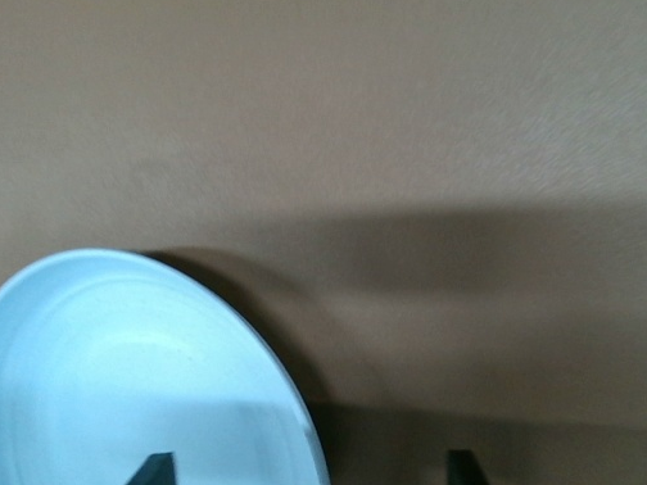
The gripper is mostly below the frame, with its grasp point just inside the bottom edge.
Is the blue plate located at (103, 361) on the gripper's right or left side? -> left
Along the line the hand is pointing, how far ahead of the fingertips does the blue plate located at (103, 361) lie (meters)? -> 0.069
Find the gripper-frame vertical offset from the pointing axis to the blue plate located at (103, 361). [meters] -> up by 0.016
